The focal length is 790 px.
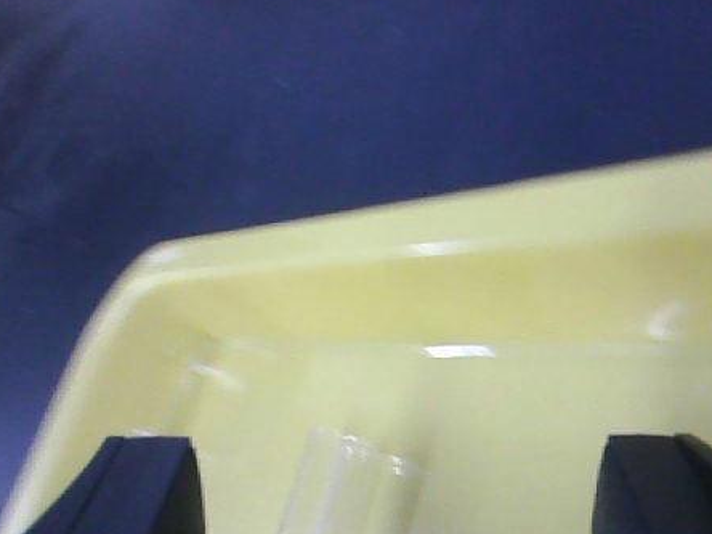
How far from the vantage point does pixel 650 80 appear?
19.7 cm

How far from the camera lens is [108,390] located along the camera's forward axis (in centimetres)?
26.4

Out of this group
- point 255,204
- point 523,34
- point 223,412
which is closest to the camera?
point 523,34

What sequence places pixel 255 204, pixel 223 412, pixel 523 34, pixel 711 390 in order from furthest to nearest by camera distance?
pixel 255 204, pixel 223 412, pixel 523 34, pixel 711 390

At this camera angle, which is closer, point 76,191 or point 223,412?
point 223,412

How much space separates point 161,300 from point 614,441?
0.627 feet

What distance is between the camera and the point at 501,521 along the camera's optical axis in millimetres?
168

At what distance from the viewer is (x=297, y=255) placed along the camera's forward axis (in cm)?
21.5

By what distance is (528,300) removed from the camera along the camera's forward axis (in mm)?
172

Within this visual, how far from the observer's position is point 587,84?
213 mm

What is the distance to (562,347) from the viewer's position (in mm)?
175

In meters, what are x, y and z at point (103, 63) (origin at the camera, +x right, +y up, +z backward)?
(-0.180, 0.146, -0.583)

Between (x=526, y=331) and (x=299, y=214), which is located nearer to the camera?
(x=526, y=331)

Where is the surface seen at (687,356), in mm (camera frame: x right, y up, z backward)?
(65, -18, -152)

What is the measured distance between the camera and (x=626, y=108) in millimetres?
199

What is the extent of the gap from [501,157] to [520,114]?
0.014 m

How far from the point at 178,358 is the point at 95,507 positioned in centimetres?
18.1

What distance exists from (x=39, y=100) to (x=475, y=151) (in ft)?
1.767

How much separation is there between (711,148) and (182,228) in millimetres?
244

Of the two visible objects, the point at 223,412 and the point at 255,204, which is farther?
the point at 255,204

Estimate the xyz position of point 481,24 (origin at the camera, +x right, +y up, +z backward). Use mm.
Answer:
(42, 80, -261)

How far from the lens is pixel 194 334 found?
27.2 centimetres
